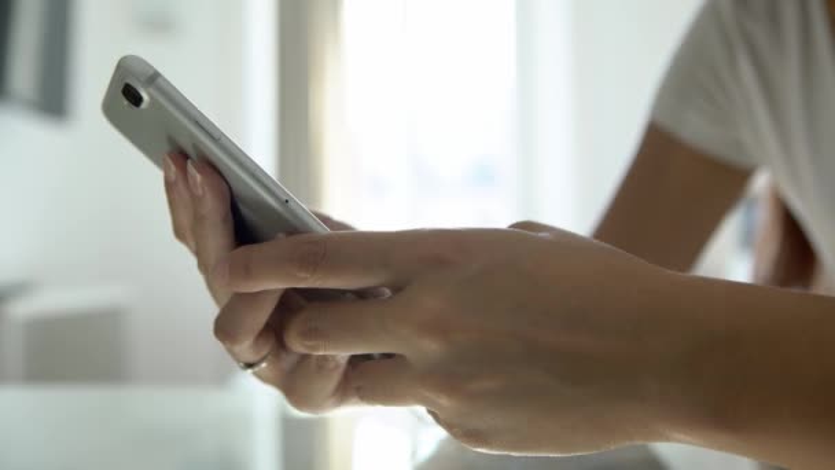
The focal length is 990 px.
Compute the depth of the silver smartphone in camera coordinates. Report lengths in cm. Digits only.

37.9

